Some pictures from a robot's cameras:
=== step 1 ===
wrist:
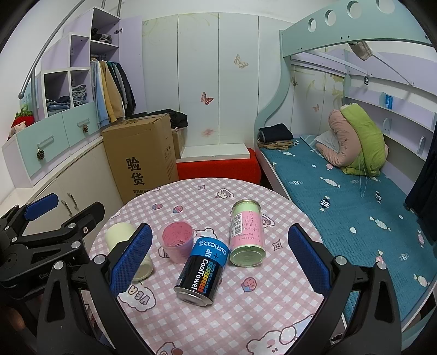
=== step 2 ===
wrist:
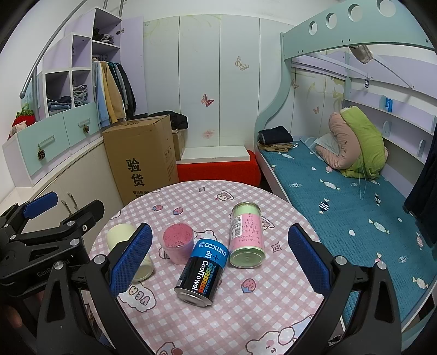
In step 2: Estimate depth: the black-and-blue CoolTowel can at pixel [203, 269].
Estimated at 235 millimeters.
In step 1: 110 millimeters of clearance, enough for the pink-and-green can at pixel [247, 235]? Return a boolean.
true
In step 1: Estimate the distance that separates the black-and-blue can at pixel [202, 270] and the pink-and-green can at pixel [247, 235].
101 millimeters
